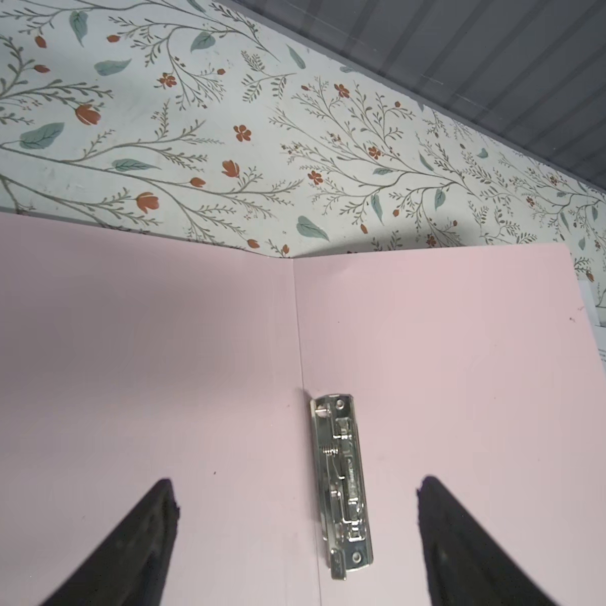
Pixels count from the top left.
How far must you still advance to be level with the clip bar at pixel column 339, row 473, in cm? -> 9.2
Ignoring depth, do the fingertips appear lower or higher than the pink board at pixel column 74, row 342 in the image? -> lower
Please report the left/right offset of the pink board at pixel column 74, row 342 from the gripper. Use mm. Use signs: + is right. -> -126
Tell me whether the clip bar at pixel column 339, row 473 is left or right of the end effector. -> right
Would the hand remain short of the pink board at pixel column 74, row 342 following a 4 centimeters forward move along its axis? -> yes
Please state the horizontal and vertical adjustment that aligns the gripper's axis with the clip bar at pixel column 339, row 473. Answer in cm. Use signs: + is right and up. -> (3.1, -10.7)
